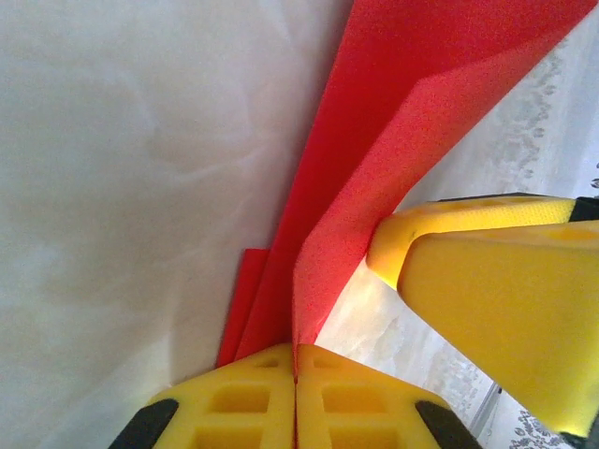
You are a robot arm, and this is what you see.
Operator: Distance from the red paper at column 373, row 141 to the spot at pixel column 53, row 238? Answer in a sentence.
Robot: The spot at pixel column 53, row 238 and the red paper at column 373, row 141 are 6.8 cm apart.
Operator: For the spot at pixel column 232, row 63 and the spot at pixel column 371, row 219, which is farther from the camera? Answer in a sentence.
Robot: Of the spot at pixel column 232, row 63 and the spot at pixel column 371, row 219, the one farther from the camera is the spot at pixel column 371, row 219.
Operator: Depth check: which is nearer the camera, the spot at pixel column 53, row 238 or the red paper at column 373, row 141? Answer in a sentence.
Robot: Of the spot at pixel column 53, row 238 and the red paper at column 373, row 141, nearest the camera position is the spot at pixel column 53, row 238.
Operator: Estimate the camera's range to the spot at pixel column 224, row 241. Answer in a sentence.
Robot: The spot at pixel column 224, row 241 has a depth from the camera of 7.2 cm.
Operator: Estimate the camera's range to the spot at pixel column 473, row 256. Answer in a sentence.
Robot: The spot at pixel column 473, row 256 lies at roughly 7.1 cm from the camera.
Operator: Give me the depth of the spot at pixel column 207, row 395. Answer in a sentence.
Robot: Measured from the camera, the spot at pixel column 207, row 395 is 6.6 cm away.
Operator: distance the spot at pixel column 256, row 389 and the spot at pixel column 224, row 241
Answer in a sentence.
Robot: The distance of the spot at pixel column 256, row 389 from the spot at pixel column 224, row 241 is about 2.9 cm.
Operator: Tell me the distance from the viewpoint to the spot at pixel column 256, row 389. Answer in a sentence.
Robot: The camera is separated from the spot at pixel column 256, row 389 by 7.0 cm.
